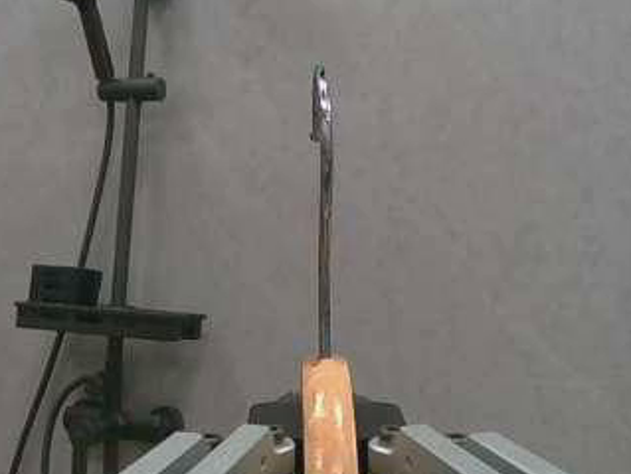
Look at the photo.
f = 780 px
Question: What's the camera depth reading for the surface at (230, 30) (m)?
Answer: Around 1.226 m.

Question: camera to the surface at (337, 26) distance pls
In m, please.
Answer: 1.177 m.

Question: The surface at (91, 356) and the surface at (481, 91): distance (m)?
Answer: Roughly 0.734 m in a straight line.

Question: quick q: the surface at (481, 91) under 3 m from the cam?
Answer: Yep.

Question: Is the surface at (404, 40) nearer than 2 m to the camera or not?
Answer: Yep.

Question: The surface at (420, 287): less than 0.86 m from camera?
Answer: Nope.

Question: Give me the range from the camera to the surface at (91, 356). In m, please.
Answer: Depth: 1.247 m.

